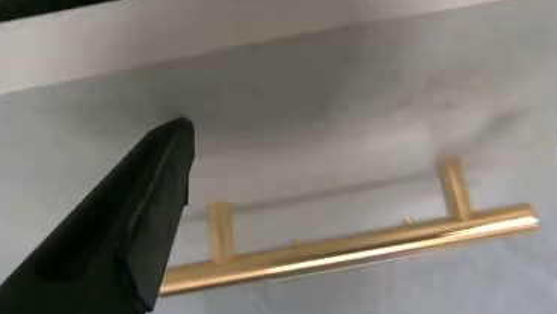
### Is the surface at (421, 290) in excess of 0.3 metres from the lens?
Yes.

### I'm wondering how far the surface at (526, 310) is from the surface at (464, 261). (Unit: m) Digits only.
0.095

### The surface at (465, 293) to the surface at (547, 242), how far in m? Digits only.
0.126

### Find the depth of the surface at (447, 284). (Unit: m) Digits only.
0.617

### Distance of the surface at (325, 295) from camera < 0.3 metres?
No.

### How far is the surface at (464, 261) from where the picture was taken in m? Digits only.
0.619

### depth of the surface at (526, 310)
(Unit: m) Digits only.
0.586

